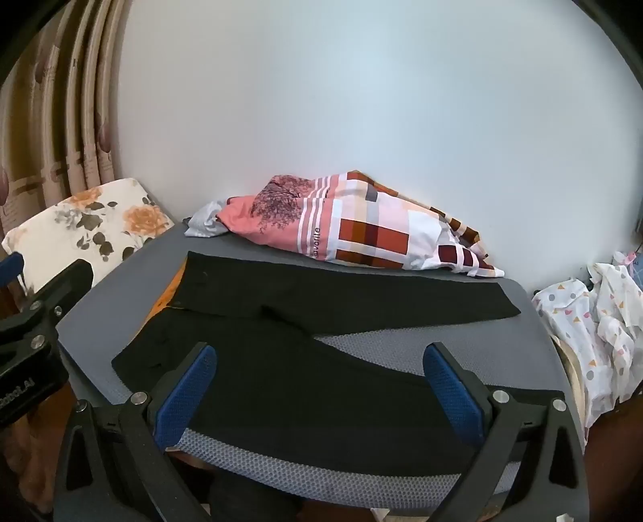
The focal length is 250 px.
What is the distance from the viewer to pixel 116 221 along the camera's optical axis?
58.1 centimetres

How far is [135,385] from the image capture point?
0.268 metres

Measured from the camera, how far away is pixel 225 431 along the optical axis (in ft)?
0.814

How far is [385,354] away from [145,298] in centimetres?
50.2

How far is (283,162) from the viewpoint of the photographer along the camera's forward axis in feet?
2.216

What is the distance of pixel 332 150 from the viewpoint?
62.9 centimetres

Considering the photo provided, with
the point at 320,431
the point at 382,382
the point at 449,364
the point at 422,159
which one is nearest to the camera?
the point at 449,364

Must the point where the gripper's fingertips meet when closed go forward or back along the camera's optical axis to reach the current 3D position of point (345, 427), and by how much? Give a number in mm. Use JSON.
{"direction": "forward", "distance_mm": 139}

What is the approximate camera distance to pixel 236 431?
0.823 ft

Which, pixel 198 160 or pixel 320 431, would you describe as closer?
pixel 320 431

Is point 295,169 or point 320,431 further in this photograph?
point 295,169

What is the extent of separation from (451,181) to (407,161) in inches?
5.52

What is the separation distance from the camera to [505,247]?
64.3 centimetres

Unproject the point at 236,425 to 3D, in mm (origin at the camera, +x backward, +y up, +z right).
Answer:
(-259, -198, -108)

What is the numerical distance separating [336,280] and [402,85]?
21.34 inches

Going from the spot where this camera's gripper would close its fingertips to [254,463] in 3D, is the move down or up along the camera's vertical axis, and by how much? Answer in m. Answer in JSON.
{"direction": "down", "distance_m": 0.193}

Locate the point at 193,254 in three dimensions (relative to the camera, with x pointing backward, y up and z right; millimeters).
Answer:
(-550, 41, -313)

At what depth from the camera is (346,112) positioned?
561mm

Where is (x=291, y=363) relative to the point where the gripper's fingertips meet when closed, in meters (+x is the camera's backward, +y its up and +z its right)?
(-0.220, -0.101, -0.045)

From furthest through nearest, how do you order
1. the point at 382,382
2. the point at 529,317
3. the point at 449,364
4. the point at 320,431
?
1. the point at 529,317
2. the point at 382,382
3. the point at 320,431
4. the point at 449,364

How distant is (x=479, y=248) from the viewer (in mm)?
594

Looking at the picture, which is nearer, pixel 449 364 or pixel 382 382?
pixel 449 364

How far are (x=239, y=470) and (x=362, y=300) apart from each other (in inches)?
14.74

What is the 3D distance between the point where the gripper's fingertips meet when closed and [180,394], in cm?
7.9

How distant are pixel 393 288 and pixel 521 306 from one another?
14.71 inches

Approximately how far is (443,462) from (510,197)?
0.720 m

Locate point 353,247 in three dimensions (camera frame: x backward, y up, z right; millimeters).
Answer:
(-549, 54, 74)
